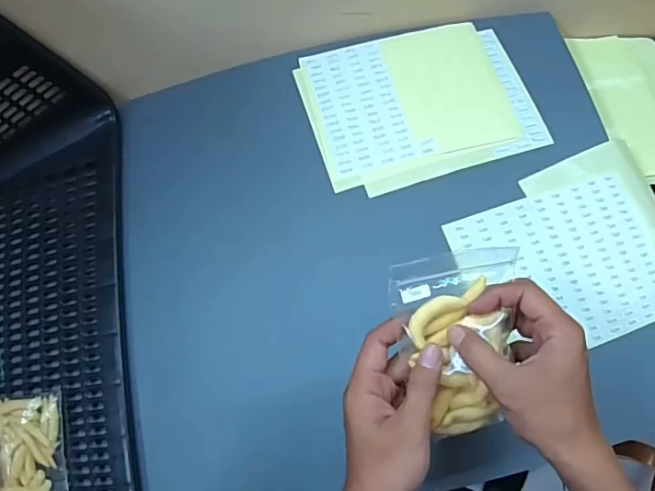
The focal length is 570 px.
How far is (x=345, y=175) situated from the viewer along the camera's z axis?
0.574 metres

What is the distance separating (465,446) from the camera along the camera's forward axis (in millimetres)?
481

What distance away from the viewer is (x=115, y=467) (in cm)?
50.1

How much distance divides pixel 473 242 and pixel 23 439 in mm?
497

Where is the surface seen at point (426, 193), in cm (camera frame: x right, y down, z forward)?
(9.9, -5.4, 56.7)

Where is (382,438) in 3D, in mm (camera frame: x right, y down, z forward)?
(35, 123, 348)

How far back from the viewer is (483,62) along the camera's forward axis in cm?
59.5

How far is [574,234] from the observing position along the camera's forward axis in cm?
52.8

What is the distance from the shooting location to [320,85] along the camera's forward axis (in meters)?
0.610

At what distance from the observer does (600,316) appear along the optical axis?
50.4 cm

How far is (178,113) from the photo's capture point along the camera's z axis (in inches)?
24.55

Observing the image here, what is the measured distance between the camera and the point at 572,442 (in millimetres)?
325

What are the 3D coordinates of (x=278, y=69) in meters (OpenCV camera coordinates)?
(-0.056, -0.202, 0.622)
